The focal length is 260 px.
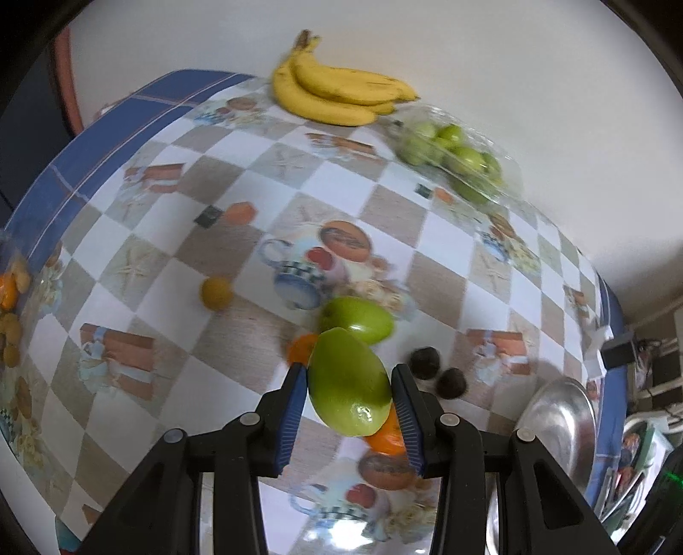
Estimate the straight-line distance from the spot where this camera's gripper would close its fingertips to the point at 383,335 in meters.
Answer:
0.067

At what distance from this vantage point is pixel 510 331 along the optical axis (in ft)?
0.822

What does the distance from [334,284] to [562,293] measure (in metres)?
0.356

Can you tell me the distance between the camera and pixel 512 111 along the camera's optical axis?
264mm

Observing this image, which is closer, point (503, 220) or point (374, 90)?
point (374, 90)

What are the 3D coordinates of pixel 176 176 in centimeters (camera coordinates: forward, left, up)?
(22.2, 18.7, 13.7)

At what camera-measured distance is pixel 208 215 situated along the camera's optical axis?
0.215 metres

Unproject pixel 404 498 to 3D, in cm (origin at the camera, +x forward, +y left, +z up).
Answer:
(16.7, -4.8, -16.2)

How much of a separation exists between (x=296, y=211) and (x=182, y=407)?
0.199 m

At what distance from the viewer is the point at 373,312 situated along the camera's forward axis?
0.615 feet

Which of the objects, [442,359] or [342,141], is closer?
[442,359]

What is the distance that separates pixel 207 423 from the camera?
0.513ft

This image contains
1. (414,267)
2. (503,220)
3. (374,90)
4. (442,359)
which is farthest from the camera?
(503,220)

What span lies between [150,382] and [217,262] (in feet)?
0.378

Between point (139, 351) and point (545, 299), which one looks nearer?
point (139, 351)

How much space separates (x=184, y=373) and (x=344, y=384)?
0.450 ft

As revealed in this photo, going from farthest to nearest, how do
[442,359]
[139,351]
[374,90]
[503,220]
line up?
[503,220]
[374,90]
[442,359]
[139,351]

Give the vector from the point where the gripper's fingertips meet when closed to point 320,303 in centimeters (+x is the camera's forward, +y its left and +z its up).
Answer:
(8.2, 2.0, 3.2)

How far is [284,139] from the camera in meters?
0.274

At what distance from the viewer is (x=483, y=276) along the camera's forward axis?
26.7 centimetres

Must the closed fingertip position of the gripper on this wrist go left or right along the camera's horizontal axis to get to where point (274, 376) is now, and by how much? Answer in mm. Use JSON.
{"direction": "left", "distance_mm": 53}

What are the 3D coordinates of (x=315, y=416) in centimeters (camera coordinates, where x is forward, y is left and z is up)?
(17.9, 2.3, -8.6)

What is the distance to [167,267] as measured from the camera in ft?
0.621

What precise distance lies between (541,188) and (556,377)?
1.049 ft

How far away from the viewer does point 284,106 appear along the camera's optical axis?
0.292 metres

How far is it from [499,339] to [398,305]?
0.124 m

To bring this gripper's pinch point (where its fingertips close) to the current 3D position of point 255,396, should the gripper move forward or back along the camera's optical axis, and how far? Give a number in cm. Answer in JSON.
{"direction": "forward", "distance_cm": 4.4}
